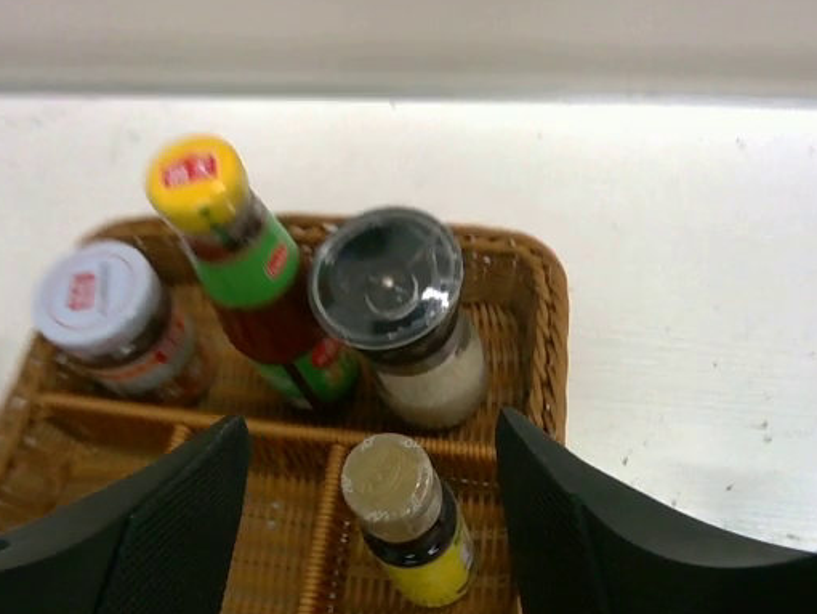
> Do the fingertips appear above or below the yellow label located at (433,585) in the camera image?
above
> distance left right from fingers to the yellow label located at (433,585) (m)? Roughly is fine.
0.02 m right
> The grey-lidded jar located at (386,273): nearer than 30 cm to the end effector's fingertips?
yes
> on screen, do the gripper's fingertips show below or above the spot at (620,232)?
below
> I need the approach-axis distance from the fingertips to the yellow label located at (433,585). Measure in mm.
approximately 8 mm
